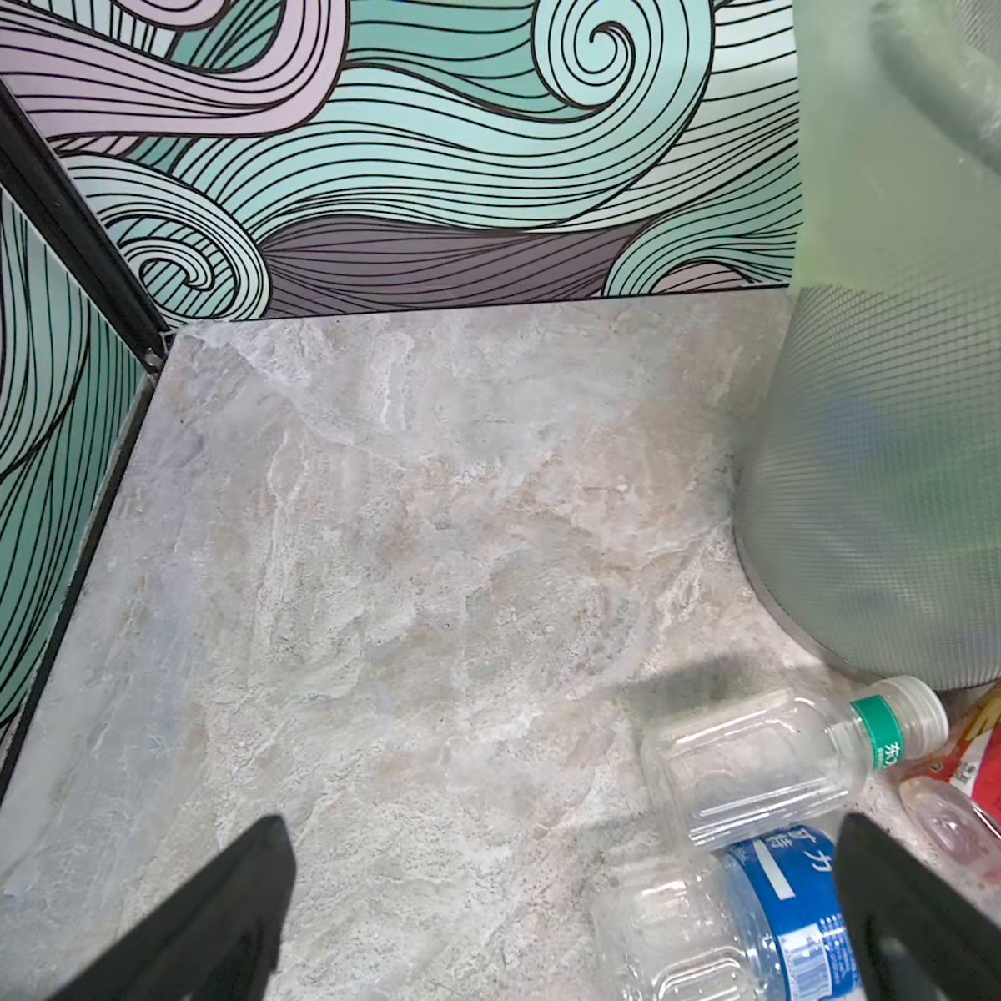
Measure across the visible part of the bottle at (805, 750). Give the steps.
Actual size ≈ 16.3 cm
Edge pixels: (651, 796), (944, 710)
Apparent size = √((944 − 651)² + (796 − 710)²) = 305 px
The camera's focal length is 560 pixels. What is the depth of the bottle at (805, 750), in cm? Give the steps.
Distance from the camera = focal length × actual size / apparent size = 560 × 16.3 / 305 = 29.9 cm
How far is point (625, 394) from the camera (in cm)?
47.5
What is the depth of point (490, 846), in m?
0.308
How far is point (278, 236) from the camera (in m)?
0.485
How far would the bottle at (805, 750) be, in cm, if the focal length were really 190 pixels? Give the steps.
Distance from the camera = focal length × actual size / apparent size = 190 × 16.3 / 305 = 10.2 cm
